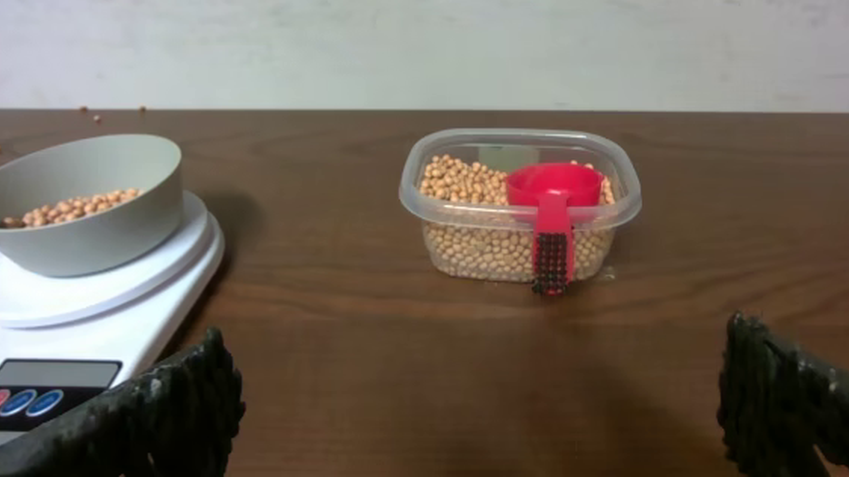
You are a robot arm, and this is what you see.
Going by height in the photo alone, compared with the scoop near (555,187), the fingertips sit lower.
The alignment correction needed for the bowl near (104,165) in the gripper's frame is 26.7 cm left and 5.1 cm down.
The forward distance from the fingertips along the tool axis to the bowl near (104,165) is 26.0 cm.
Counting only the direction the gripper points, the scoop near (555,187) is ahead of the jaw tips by 24.9 cm.
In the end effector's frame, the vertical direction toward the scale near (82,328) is down.
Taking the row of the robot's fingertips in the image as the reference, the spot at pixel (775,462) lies below it.
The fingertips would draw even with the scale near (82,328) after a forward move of 15.5 cm.
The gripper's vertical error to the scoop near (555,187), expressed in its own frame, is 6.3 cm down.
